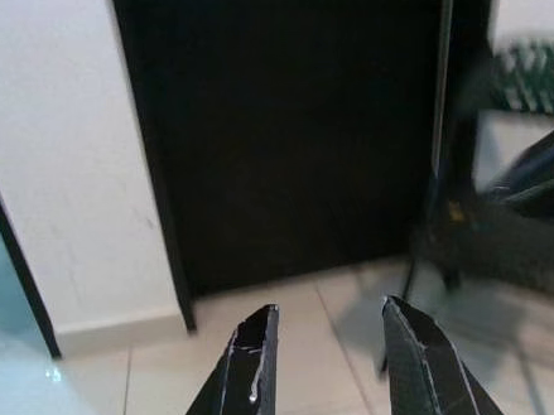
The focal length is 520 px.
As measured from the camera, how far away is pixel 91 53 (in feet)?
3.132

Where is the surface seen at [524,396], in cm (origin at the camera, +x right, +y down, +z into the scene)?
(52.1, 39.9, 103.6)

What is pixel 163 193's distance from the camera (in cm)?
108.5

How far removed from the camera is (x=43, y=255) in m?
1.083

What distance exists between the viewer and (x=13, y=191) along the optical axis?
1020 millimetres

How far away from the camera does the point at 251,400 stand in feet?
0.251

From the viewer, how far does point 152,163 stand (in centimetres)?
105.7

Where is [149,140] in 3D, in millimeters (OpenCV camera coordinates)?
(-257, -133, 1038)

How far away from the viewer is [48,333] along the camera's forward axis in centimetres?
116.2

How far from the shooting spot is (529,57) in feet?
3.312

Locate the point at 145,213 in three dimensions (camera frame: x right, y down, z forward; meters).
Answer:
(-0.280, 0.015, 1.093)

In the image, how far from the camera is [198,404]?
0.261 feet
